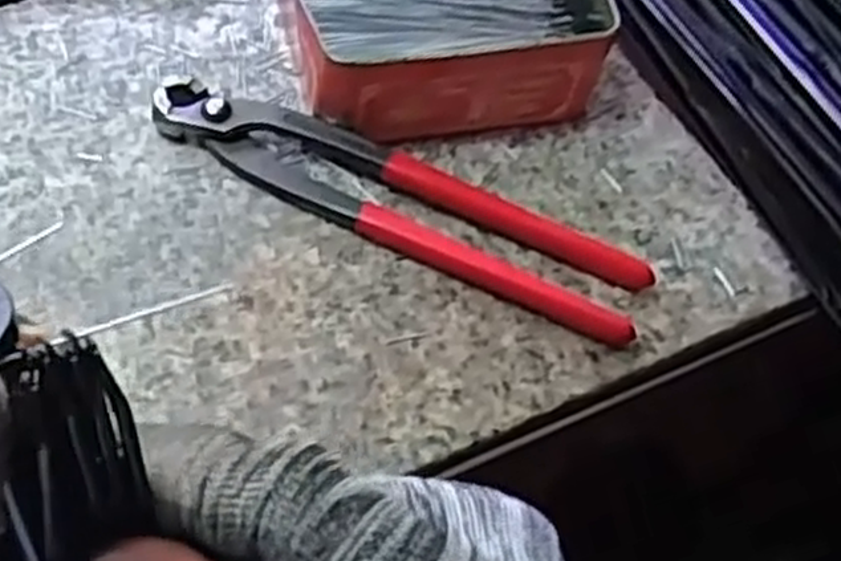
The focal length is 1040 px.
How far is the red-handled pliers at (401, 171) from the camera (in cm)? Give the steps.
Opposite edges: (152, 108), (631, 322)
True span parallel to the image plane ≈ 20.0 cm
Apparent span = √((631 - 152)² + (322 - 108)²) = 525 px
Distance from the camera = focal length · true span / apparent span = 1040 · 20.0 / 525 = 39.6 cm
